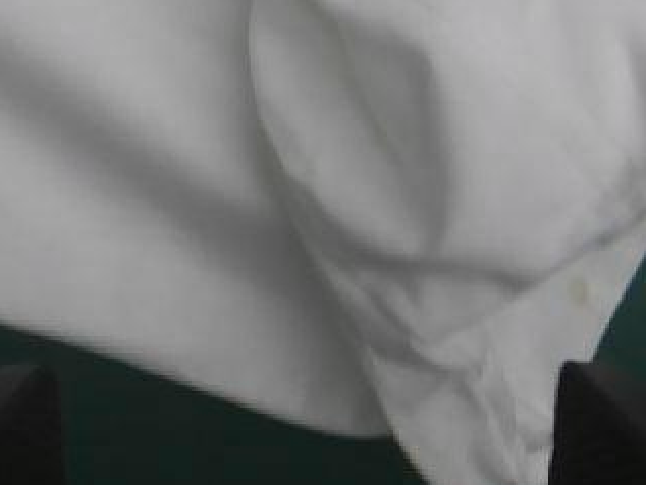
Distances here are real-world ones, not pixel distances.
Q: Now find how far the point at <155, 178> is from the point at <133, 351>. Tell me briefly.
A: 40 millimetres
Q: the point at <58, 343> vs the point at <316, 119>, which is further away
Tell me briefly.
A: Looks like the point at <58, 343>.
Q: Is the point at <155, 178> less than 300 millimetres out from the lens? (yes/no)
A: Yes
Q: What's the distance from my viewpoint to the point at <133, 351>? Tell me briefly.
A: Close to 220 millimetres.
Q: How far does the camera sit from the point at <51, 86>? Tell me briefly.
A: About 200 millimetres.
Q: So how far away from us is the point at <190, 125> in this picture? Answer in a sentence.
A: It's about 201 millimetres away.
Q: The point at <390, 424> is how far from the camera? Tell me briefly.
A: Around 218 millimetres.
Q: Between the point at <316, 119> and the point at <58, 343>, how far is it? Tell me briefly.
A: approx 78 millimetres
